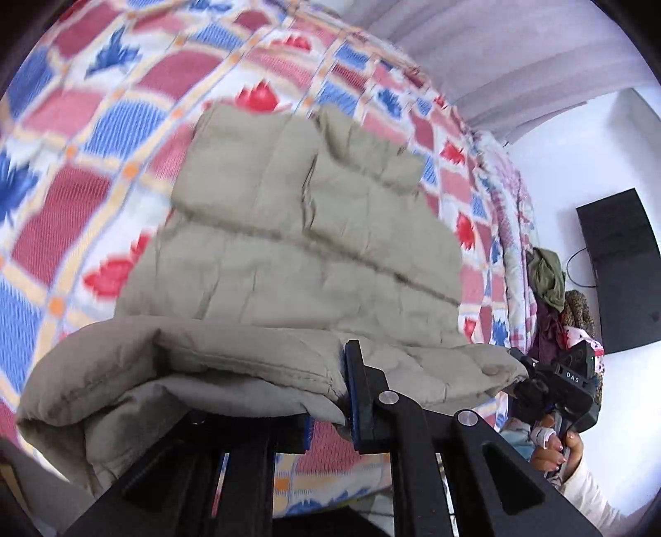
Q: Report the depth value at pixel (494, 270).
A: 0.73 m
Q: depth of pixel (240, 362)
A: 0.07 m
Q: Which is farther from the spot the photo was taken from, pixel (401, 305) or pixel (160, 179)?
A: Pixel (401, 305)
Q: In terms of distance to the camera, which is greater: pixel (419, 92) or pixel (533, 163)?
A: Pixel (533, 163)
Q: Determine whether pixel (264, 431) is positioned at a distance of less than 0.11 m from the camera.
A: Yes
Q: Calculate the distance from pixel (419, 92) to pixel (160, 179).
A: 0.85 m
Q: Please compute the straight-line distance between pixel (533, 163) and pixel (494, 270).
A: 0.88 m
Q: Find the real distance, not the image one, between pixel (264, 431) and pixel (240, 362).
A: 0.02 m
